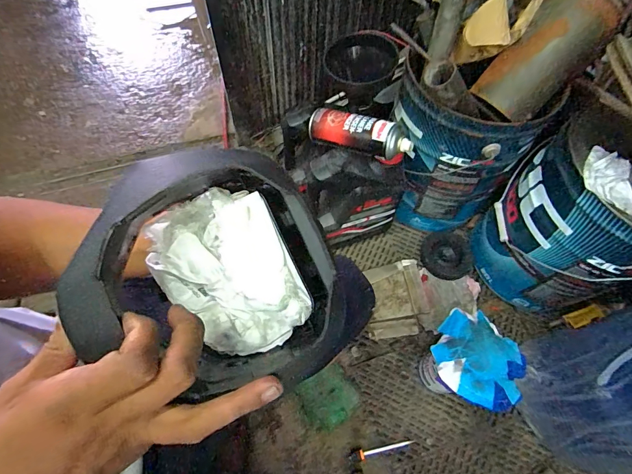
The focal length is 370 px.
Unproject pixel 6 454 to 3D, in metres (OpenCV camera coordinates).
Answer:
(-0.161, 0.113, 0.193)

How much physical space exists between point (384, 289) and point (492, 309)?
251mm

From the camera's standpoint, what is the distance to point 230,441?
2.443ft

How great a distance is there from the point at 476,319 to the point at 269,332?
0.476 metres

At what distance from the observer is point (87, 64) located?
124.3 centimetres

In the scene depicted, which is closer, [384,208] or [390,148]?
[390,148]

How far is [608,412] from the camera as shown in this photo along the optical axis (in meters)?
0.532

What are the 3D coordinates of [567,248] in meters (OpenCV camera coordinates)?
(0.423, 0.019, 0.625)

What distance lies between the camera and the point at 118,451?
8.38 inches

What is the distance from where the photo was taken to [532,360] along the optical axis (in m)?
0.718

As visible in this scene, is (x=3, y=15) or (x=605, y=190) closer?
(x=605, y=190)

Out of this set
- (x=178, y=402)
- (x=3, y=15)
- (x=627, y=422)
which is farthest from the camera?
(x=3, y=15)

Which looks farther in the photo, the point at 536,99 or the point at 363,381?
the point at 363,381

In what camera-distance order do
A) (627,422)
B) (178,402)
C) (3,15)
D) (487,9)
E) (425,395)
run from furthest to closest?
(3,15) > (425,395) > (487,9) > (627,422) > (178,402)

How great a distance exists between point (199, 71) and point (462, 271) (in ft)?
3.389

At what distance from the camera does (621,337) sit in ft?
1.805

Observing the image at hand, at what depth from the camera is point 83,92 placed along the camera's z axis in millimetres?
1180

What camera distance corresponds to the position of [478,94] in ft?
2.183

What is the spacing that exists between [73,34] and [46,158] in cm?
55.3

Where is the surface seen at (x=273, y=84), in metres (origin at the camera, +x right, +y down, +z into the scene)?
(-0.107, -0.380, 0.926)

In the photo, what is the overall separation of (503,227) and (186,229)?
67.2cm

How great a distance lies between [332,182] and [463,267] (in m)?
0.401

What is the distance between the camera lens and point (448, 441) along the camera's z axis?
0.735 m
